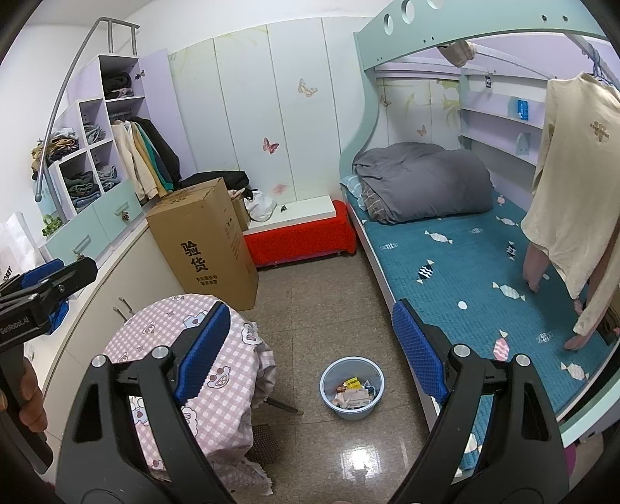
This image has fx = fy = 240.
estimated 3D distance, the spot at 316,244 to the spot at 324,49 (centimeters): 146
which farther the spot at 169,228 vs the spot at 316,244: spot at 316,244
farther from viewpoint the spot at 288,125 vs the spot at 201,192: spot at 288,125
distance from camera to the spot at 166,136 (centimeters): 145
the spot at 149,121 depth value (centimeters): 129
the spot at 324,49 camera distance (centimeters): 131
